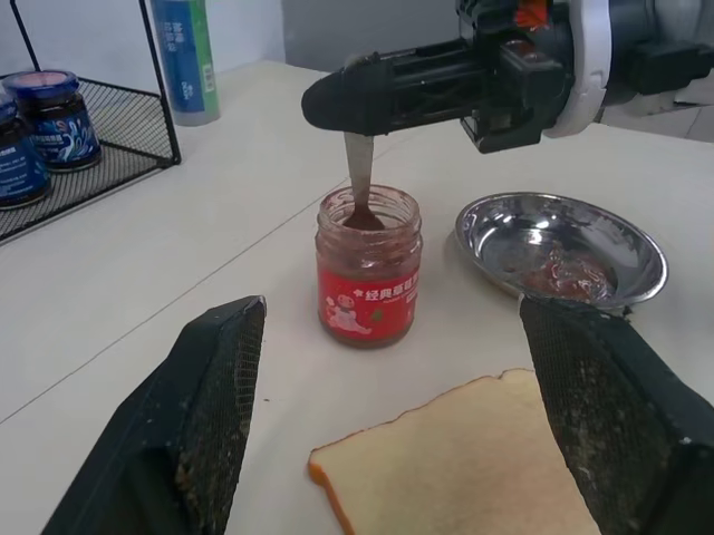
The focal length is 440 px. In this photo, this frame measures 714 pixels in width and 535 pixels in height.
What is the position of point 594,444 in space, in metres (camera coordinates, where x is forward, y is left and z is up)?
(0.072, -0.039, -0.029)

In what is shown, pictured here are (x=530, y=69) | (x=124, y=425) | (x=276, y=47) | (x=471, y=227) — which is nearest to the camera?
(x=124, y=425)

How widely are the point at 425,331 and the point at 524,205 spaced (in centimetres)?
15.5

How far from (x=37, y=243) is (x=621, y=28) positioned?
387 mm

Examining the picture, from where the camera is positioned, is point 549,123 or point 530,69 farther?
point 549,123

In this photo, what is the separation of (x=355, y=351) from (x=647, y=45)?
193mm

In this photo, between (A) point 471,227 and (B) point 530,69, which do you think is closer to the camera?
(B) point 530,69

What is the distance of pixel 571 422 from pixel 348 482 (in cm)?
12.4

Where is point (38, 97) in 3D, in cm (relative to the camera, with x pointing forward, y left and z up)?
(37.9, 27.7, 15.2)

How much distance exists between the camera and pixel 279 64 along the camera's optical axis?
78.5 cm

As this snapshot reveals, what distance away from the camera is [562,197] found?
1.141 ft

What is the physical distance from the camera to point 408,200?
23.5 cm

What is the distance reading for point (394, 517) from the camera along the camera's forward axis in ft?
0.56

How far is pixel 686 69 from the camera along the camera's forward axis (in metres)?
0.16

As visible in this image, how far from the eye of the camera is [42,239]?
33.5cm

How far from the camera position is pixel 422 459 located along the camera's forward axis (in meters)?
0.19

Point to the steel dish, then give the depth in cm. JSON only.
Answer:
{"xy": [563, 241], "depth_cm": 33.5}

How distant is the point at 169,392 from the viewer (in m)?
0.06

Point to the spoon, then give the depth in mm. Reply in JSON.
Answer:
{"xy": [357, 180], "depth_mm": 223}
